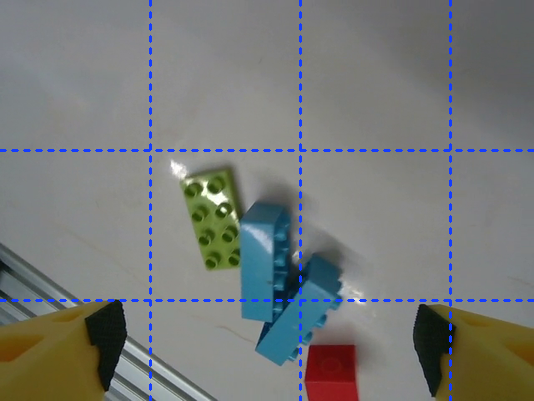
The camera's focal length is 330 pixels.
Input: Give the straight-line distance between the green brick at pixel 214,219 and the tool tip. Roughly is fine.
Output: 12cm
